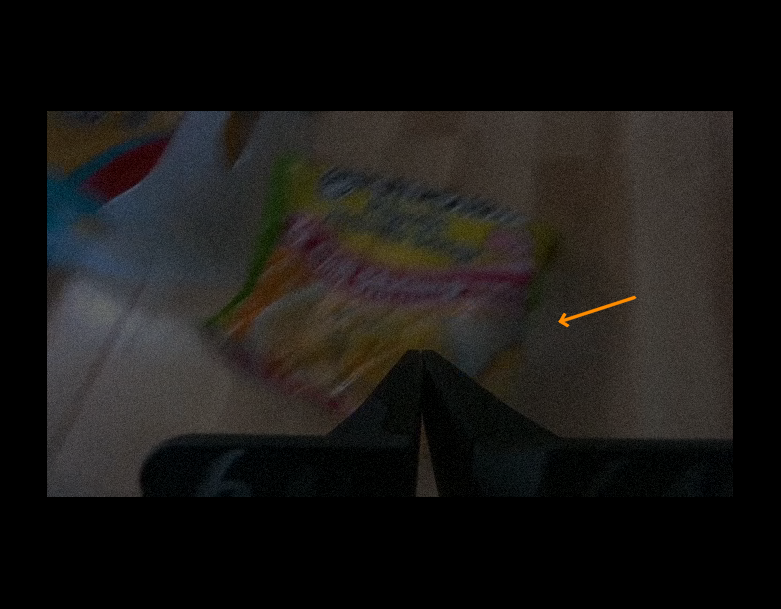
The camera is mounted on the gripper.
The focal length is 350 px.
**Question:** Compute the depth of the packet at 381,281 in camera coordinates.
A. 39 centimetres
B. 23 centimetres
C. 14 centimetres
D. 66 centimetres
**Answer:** C

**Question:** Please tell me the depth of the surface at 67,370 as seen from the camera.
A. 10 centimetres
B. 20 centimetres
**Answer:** B

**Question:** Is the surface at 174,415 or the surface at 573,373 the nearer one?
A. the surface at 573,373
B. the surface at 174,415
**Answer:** A

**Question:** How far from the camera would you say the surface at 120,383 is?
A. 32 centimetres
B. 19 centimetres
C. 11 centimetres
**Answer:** B

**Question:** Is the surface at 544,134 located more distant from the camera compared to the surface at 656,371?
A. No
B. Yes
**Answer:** B

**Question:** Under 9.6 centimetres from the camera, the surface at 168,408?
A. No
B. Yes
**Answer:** A

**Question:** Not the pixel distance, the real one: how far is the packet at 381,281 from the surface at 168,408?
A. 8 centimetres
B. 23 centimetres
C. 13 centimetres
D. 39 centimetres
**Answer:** C

